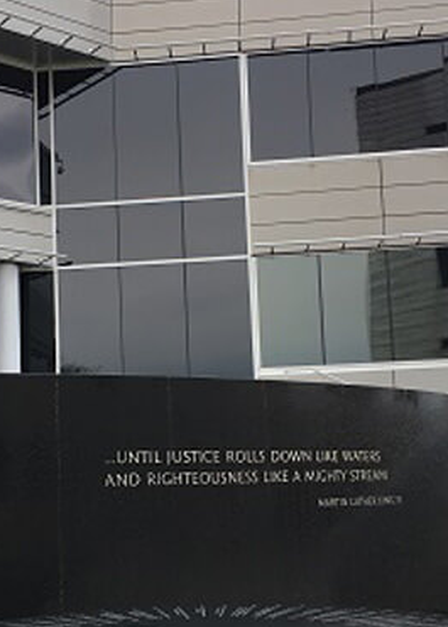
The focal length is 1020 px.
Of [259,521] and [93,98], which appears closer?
[259,521]

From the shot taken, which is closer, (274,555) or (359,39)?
(274,555)

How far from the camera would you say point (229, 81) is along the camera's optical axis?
909 inches

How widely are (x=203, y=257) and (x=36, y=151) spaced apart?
4.36 meters

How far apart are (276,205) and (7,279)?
607 centimetres

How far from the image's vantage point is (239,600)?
30.6ft

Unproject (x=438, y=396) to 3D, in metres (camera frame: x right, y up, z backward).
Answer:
(2.42, -0.94, -11.54)

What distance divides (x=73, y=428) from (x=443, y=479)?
464 cm

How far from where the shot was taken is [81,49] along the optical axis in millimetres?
22295

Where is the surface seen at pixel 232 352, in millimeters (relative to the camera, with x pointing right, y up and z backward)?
(179, -841, -21921)

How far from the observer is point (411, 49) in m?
23.1

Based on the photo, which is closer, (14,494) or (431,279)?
(14,494)

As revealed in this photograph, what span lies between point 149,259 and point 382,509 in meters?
12.6

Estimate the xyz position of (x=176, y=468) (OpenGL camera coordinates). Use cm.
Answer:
(-43, -143, -929)

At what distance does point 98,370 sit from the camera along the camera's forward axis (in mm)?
21702

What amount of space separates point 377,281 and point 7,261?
7956 mm

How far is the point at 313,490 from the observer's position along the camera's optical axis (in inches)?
395

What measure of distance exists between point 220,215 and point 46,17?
5.55 metres

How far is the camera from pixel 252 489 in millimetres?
9638

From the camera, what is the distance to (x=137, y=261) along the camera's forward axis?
22318 mm

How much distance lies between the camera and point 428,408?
37.4 ft
